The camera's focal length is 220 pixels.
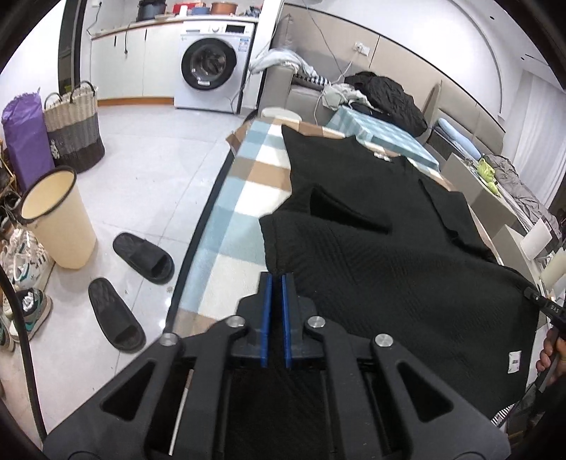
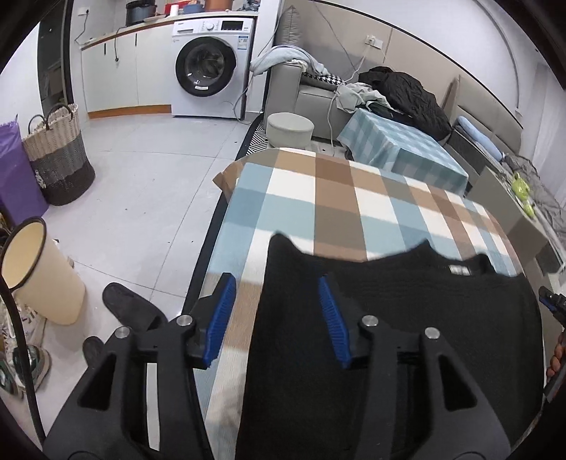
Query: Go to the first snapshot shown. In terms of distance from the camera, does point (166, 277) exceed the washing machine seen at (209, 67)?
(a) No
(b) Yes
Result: (a)
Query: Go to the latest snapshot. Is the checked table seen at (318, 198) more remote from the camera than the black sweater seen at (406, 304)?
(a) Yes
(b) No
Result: (a)
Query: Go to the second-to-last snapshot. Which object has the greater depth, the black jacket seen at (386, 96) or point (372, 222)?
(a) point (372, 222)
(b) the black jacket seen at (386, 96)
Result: (b)
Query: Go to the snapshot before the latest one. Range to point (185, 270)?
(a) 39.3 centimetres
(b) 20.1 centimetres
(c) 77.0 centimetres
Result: (c)
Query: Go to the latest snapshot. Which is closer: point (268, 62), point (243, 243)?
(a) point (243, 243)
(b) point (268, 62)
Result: (a)
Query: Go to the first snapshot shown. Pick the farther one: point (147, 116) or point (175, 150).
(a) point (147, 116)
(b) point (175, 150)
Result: (a)
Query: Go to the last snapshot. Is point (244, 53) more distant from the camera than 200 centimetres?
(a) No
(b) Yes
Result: (a)
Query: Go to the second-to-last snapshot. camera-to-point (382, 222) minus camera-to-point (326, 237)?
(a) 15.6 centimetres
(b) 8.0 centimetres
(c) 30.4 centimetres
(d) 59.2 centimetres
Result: (b)
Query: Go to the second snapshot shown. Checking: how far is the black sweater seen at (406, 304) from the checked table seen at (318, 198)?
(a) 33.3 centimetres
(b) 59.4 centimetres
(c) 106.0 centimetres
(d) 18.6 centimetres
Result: (d)
